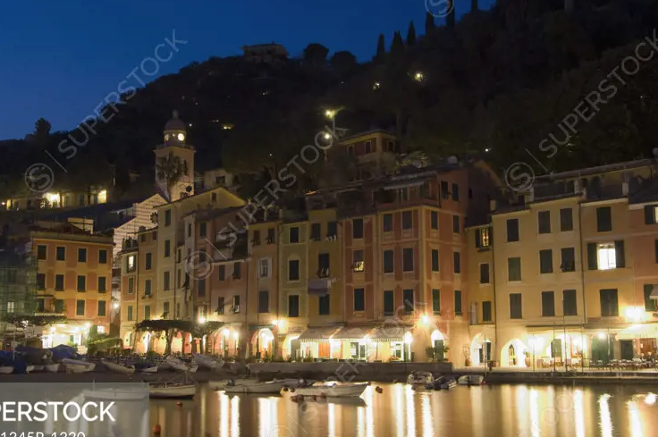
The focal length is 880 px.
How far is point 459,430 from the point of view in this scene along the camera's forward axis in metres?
30.3

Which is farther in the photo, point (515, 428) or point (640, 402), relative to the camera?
point (640, 402)

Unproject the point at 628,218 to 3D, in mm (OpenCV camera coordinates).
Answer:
(17617, 1, 51356)

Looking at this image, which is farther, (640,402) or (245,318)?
(245,318)

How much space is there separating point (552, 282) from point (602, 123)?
16.3m

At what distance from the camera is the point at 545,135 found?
70.1 metres

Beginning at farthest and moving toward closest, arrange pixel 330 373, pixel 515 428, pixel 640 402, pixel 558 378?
1. pixel 330 373
2. pixel 558 378
3. pixel 640 402
4. pixel 515 428

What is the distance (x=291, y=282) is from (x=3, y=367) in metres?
20.3

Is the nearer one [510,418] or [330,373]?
[510,418]

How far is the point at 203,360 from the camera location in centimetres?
6148

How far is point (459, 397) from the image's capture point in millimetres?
43370

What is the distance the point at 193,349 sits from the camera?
227 feet

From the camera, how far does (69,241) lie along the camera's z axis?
79651mm

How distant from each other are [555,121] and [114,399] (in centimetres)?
4498

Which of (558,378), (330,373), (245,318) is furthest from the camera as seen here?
(245,318)

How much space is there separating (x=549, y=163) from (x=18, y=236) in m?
46.7

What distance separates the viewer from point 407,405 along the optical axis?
4005 centimetres

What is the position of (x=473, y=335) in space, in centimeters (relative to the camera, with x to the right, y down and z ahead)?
(984, 798, 5978)

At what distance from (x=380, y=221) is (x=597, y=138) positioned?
17.9 m

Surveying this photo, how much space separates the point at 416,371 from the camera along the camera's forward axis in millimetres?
52489

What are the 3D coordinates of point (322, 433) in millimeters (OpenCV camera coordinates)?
(-230, 7430, 30342)

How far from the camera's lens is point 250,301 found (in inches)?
2633

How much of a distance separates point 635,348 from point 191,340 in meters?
34.1
